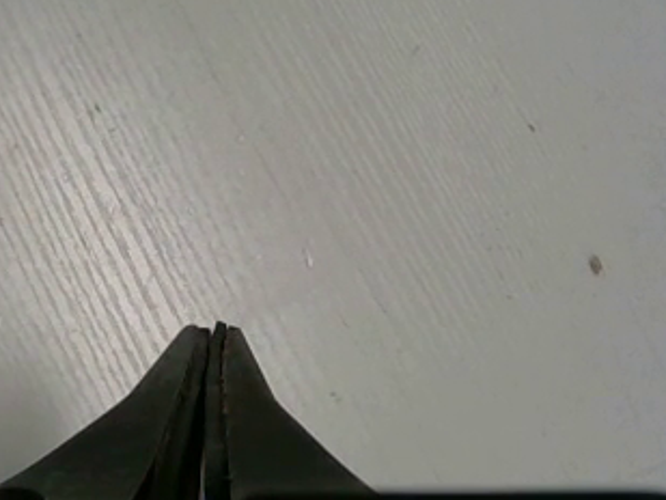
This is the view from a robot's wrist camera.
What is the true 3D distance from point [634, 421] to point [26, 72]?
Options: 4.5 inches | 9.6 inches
9.6 inches
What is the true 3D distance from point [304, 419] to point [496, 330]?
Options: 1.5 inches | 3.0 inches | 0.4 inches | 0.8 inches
3.0 inches
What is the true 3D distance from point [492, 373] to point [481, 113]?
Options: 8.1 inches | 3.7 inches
3.7 inches
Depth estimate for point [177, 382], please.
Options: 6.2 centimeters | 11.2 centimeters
11.2 centimeters
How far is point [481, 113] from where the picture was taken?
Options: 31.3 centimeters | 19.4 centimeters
31.3 centimeters
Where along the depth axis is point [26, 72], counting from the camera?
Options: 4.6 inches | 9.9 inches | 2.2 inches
9.9 inches
